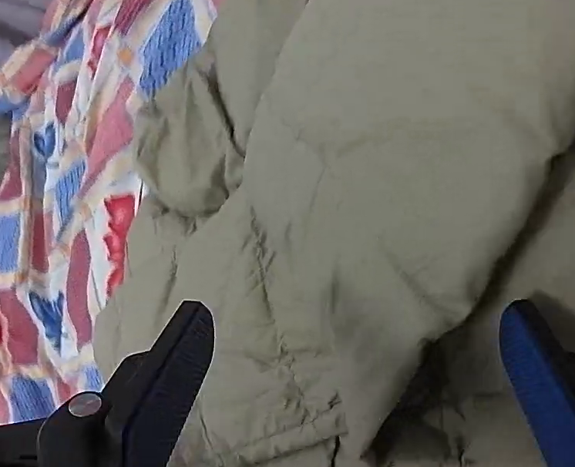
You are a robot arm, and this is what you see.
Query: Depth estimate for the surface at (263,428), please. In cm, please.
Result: I'd estimate 25.3 cm.
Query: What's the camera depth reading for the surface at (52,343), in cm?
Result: Around 69.3 cm.
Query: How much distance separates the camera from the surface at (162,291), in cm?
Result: Around 34.3 cm.
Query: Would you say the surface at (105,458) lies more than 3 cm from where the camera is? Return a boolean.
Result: True
